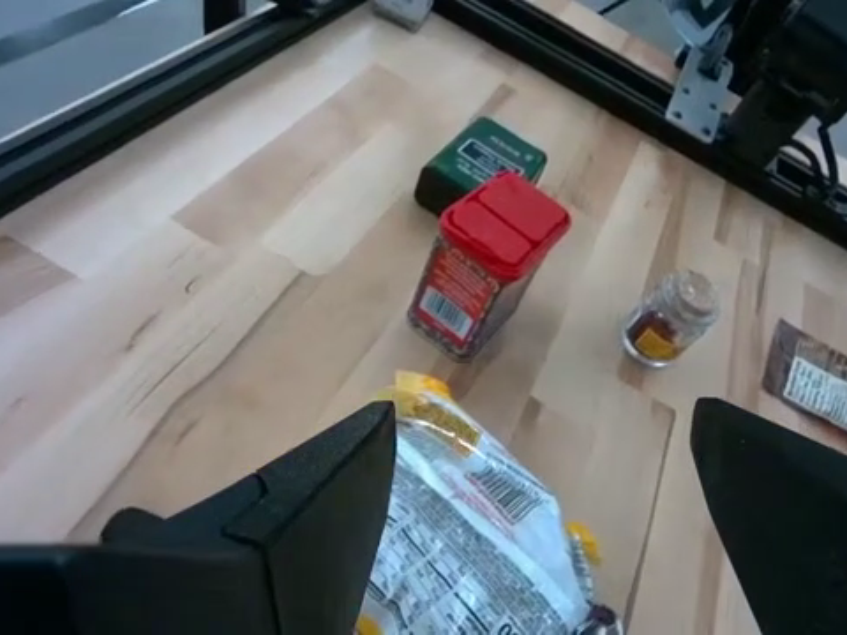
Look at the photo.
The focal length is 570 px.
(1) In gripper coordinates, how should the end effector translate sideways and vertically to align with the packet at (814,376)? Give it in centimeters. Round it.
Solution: Shift 22 centimeters right and 12 centimeters down.
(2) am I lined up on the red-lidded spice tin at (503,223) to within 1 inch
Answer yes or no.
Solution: yes
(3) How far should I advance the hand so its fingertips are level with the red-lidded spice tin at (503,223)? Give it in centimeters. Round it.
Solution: Close to 18 centimeters.
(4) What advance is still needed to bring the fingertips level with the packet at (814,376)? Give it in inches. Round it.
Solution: It's 11 inches.
